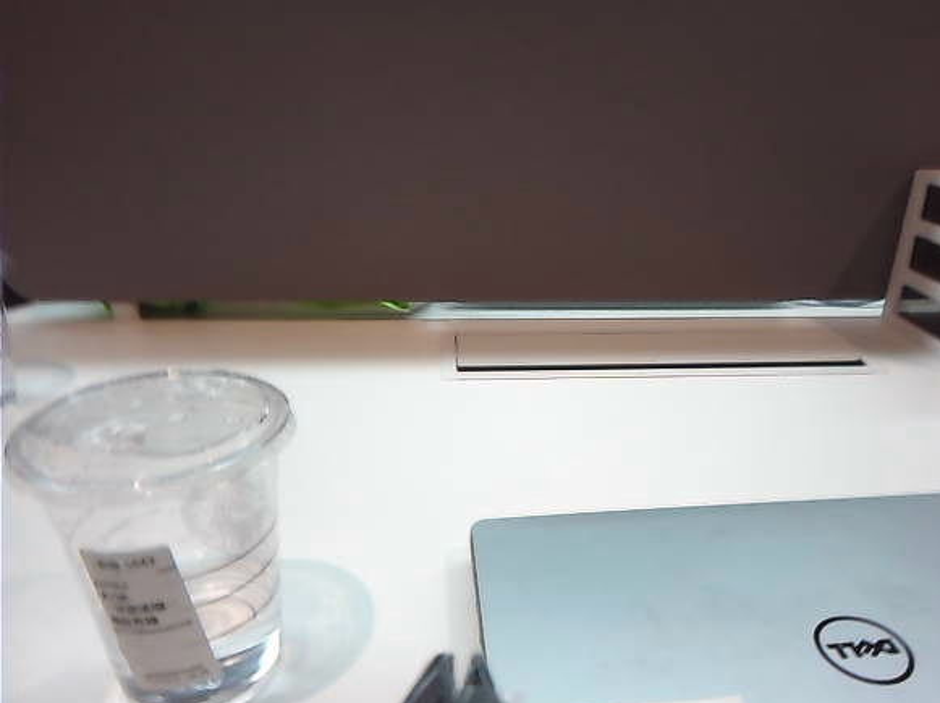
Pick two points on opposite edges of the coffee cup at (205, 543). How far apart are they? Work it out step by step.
Physical size ≈ 13.5 cm
Endpoints: (117, 379), (272, 668)
Size in the image = √((272 - 117)² + (668 - 379)²) = 328 px
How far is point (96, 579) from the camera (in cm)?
25.4
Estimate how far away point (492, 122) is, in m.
0.661
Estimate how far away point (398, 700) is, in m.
0.308
